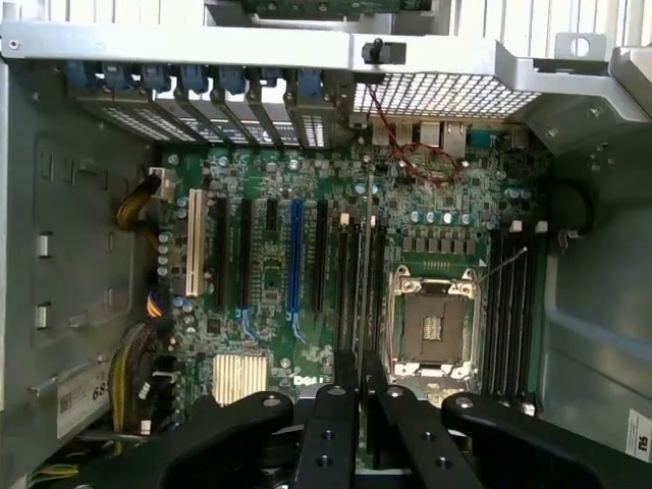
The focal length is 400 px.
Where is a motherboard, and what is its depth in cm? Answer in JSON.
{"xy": [300, 255], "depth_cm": 32.8}
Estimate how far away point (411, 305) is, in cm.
33.2
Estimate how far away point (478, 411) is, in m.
0.099
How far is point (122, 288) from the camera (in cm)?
29.7
